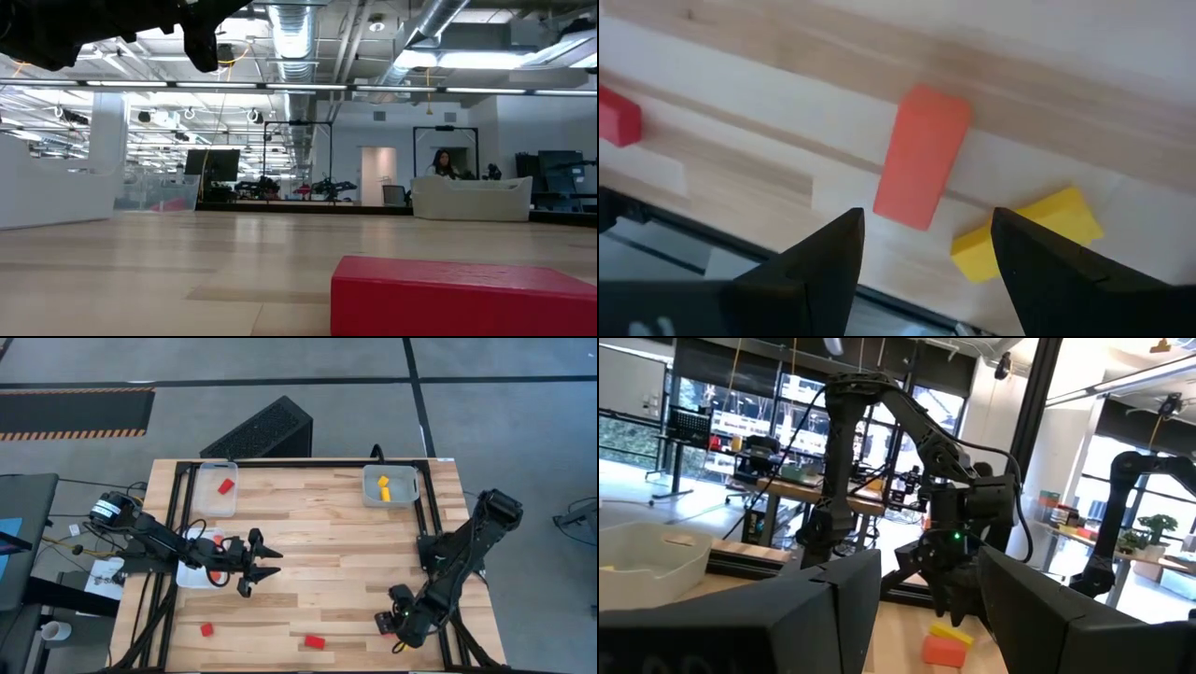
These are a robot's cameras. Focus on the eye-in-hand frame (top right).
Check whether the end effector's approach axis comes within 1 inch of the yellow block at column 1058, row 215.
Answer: no
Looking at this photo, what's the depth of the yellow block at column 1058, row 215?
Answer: Its depth is about 6.1 inches.
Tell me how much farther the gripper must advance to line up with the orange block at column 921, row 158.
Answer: 1.2 inches from the fingertips.
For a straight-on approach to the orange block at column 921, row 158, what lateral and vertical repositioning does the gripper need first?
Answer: Go 0.1 inches left and 0.5 inches up.
